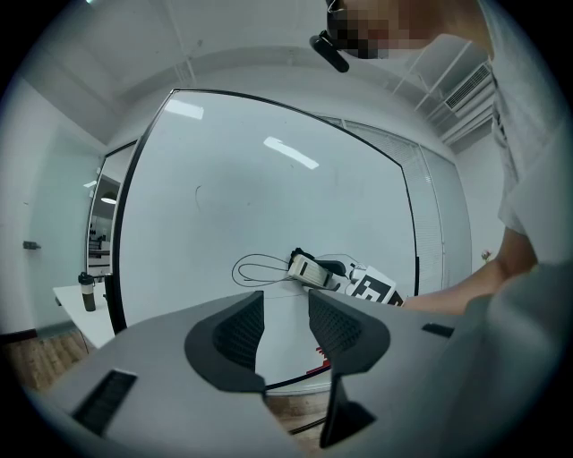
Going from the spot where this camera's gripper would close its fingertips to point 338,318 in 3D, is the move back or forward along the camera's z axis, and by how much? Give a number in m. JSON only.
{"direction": "back", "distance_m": 0.042}

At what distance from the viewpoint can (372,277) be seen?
0.183 meters

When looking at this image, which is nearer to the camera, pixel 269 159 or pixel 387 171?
pixel 269 159

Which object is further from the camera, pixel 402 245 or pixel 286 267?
pixel 402 245

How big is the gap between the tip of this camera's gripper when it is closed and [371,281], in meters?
0.147

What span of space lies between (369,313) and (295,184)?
33.3cm

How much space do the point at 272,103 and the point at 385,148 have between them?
1.259 m

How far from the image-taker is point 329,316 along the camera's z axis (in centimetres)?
7.7

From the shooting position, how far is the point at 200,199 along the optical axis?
26.2 cm

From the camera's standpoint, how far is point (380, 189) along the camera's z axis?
0.504m

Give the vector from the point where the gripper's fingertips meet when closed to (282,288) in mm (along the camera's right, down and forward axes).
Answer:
(-15, 91, 191)

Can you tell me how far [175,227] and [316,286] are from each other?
0.337 m

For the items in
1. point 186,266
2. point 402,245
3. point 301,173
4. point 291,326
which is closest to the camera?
point 186,266

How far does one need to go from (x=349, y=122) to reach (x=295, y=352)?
1636mm

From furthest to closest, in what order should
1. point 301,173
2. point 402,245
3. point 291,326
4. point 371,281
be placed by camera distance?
point 402,245 > point 301,173 > point 291,326 > point 371,281

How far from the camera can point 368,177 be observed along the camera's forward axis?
18.88 inches

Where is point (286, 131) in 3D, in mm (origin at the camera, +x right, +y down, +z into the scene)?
(2, -297, 366)

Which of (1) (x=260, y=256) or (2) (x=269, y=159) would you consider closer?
(1) (x=260, y=256)

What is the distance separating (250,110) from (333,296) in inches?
19.56

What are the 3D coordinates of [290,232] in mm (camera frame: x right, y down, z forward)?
(13, 12, 328)

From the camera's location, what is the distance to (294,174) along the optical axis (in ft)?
1.157

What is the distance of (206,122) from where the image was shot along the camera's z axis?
28.1cm

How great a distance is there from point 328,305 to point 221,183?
1.004 feet

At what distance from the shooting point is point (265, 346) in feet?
0.870

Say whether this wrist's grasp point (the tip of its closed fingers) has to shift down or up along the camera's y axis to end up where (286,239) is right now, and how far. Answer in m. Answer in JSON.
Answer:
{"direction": "up", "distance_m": 0.025}

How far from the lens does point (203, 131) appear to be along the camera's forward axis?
27.7cm

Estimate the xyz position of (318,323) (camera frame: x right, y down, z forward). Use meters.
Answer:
(0.025, 0.073, 0.088)
